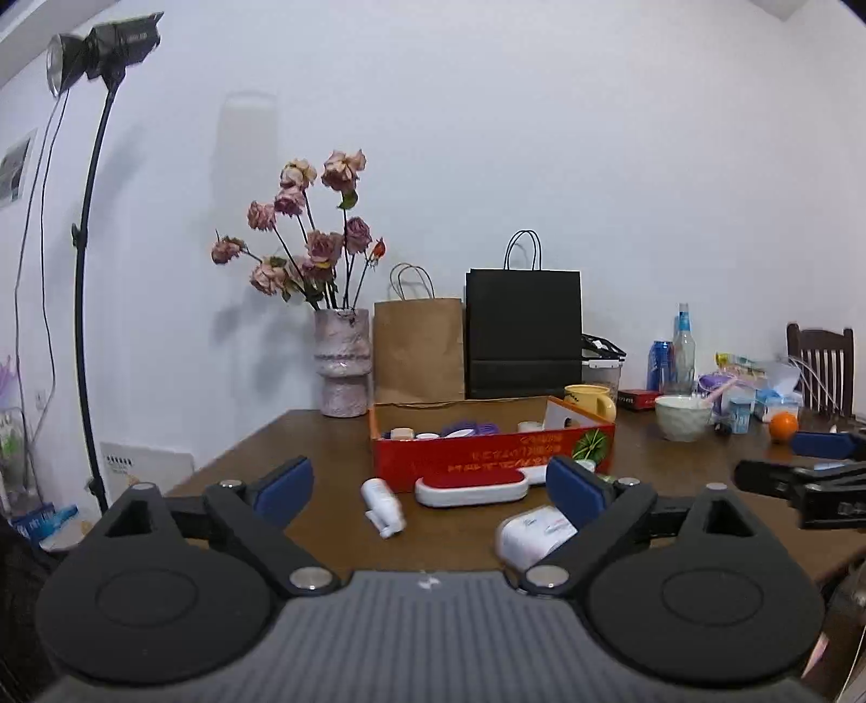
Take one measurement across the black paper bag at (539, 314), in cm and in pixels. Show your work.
Actual size ~ 25.6 cm
Opposite edges: (466, 314), (581, 314)
Size in pixels = 581 - 466 = 115 px
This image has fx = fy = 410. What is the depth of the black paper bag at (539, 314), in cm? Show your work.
Depth = focal length * actual size / size in pixels = 410 * 25.6 / 115 = 91.3 cm
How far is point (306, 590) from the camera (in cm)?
5.6
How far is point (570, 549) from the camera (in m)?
0.069
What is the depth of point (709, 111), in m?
0.888
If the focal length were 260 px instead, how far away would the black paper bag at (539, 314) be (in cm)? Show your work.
Depth = focal length * actual size / size in pixels = 260 * 25.6 / 115 = 57.9 cm
